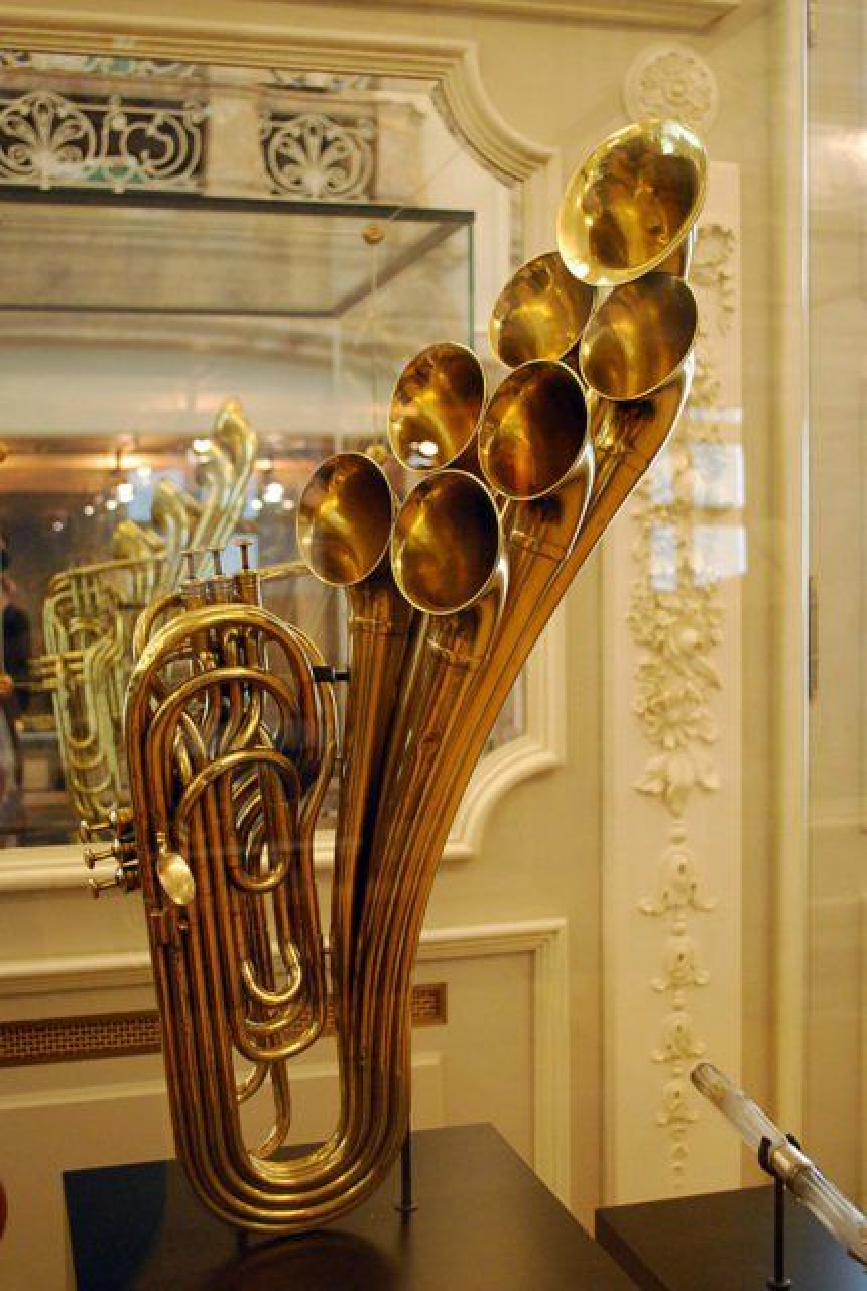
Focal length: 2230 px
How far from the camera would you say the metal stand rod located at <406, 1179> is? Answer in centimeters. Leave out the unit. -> 188.5
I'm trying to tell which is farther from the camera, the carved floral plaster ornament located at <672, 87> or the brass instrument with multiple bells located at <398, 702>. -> carved floral plaster ornament
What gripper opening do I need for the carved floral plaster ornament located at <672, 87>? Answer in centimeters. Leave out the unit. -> 10.5
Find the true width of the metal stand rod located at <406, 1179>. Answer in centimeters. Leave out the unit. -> 0.9
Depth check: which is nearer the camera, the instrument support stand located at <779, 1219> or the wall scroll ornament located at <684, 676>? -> instrument support stand
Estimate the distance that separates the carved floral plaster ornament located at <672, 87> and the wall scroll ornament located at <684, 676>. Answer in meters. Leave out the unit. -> 0.642
